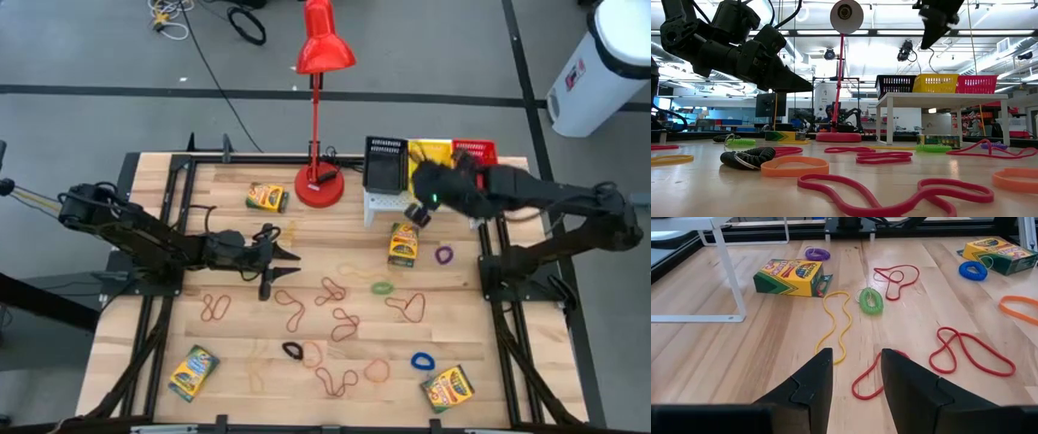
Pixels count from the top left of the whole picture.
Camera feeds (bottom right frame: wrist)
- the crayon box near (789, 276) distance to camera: 14.2 inches
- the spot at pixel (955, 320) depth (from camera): 12.3 inches
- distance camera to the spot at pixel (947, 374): 9.6 inches
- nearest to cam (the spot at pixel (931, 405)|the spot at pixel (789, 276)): the spot at pixel (931, 405)
